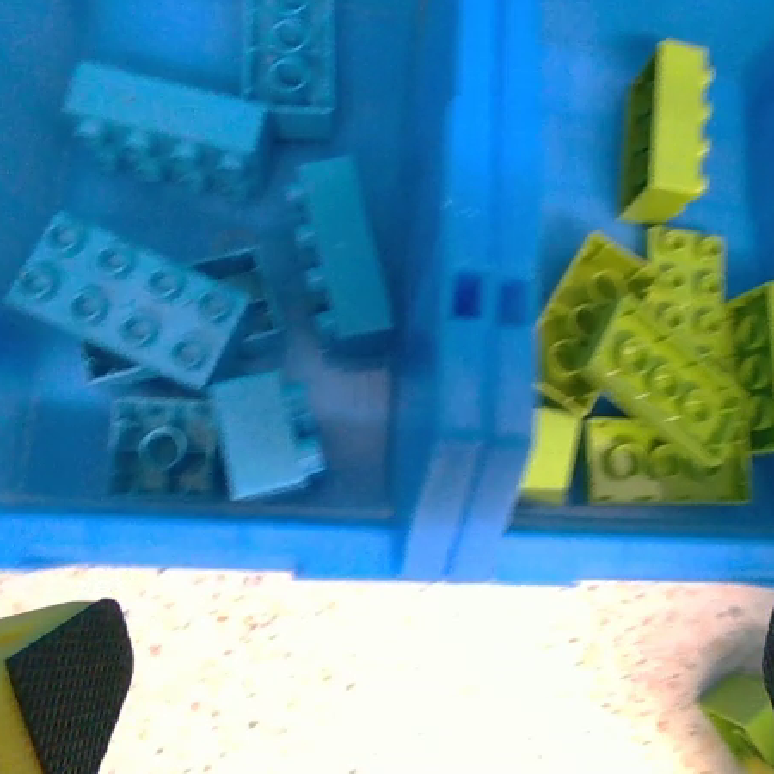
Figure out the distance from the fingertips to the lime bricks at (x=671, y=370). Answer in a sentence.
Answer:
The distance separating the lime bricks at (x=671, y=370) from the fingertips is 17.5 cm.
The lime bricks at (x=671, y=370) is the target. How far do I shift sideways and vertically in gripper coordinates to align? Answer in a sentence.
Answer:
The sideways and vertical offset from the gripper's axis to the lime bricks at (x=671, y=370) is 8.0 cm to the right and 2.9 cm down.
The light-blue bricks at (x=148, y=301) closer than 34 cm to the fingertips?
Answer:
Yes.
